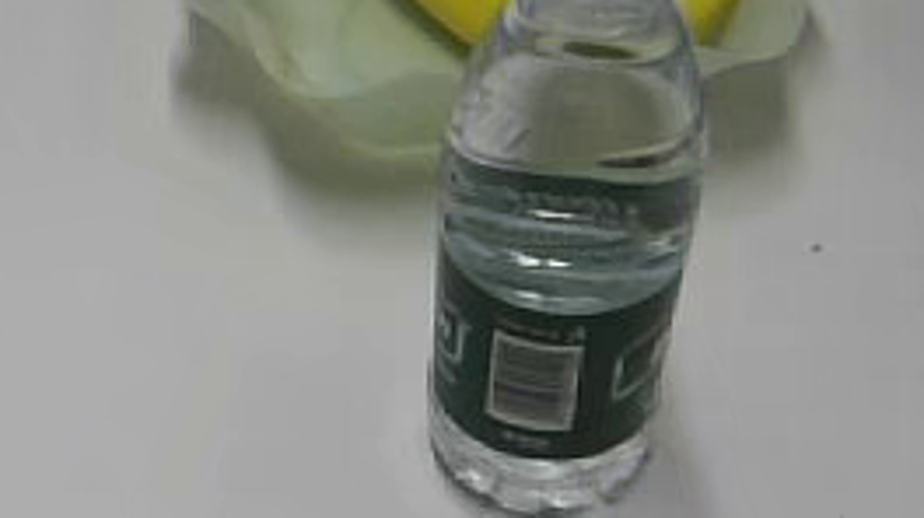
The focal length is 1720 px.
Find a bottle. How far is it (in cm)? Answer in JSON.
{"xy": [572, 141], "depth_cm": 36.1}
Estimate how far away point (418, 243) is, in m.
0.52
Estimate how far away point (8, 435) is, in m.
0.47
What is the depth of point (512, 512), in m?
0.44
